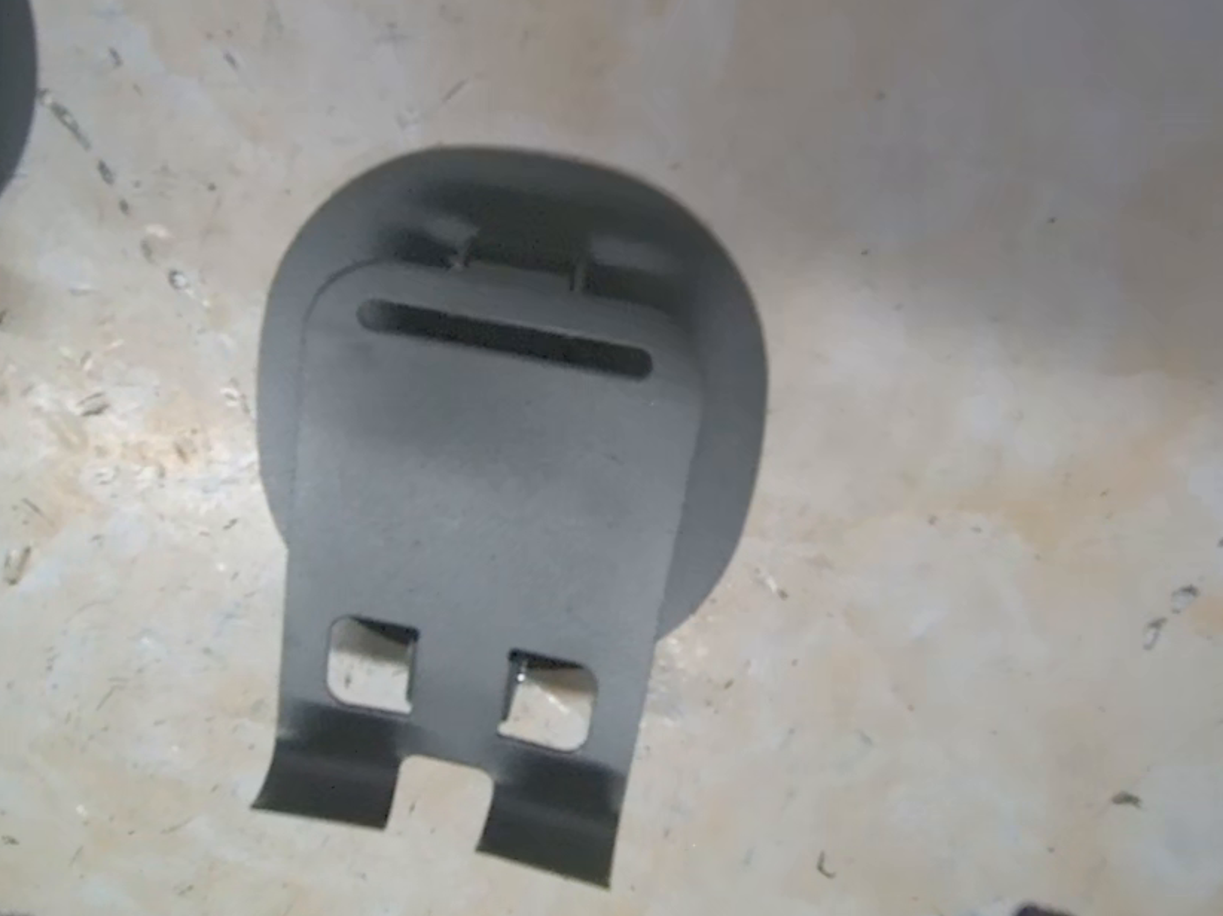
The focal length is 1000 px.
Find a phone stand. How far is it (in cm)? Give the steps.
Position in the image: (488, 501)
Edge pixels: (429, 758), (563, 156)
Apparent size = sqrt((563 - 429)^2 + (758 - 156)^2) = 617 px
Actual size: about 9.2 cm
Depth = focal length * actual size / apparent size = 1000 * 9.2 / 617 = 14.9 cm
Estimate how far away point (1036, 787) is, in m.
0.17
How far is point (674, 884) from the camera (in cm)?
18.5
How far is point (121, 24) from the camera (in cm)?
15.0
